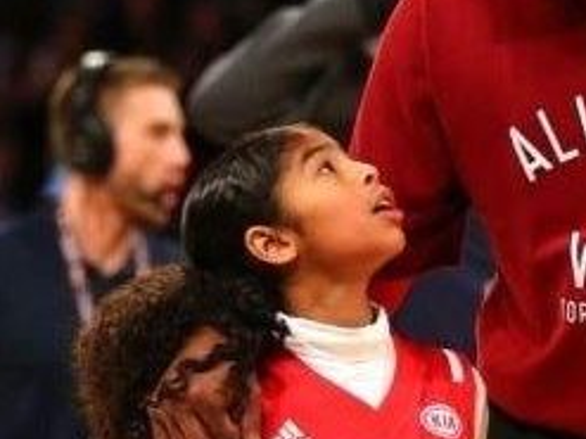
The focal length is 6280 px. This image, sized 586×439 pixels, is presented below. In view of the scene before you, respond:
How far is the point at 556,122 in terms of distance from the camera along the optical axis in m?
7.41

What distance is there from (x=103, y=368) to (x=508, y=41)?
0.87 m

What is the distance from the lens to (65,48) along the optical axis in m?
31.5

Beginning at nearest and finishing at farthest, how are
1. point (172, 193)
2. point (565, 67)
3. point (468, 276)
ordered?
point (565, 67)
point (468, 276)
point (172, 193)

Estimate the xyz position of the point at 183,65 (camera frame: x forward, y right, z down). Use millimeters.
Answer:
(30264, -526, -743)

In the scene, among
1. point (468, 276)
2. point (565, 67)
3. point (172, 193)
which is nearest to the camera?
point (565, 67)

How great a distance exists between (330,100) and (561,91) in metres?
5.26

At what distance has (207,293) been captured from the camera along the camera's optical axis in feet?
26.6

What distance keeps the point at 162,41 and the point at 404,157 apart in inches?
913

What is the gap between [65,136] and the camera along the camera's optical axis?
46.8 ft

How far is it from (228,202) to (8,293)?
597 centimetres

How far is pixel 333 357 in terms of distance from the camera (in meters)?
8.11

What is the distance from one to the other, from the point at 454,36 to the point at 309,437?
0.63m

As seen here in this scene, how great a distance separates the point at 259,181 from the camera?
8.12 metres

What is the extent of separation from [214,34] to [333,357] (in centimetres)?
2220

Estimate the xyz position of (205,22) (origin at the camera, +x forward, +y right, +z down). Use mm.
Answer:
(30514, -426, -956)

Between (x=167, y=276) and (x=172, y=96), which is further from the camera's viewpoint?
(x=172, y=96)

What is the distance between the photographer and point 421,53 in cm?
770

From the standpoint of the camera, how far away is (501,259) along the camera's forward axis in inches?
302

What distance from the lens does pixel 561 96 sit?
7411mm

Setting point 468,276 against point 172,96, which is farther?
point 172,96

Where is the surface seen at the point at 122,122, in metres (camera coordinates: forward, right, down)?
(14.18, -0.39, -0.22)
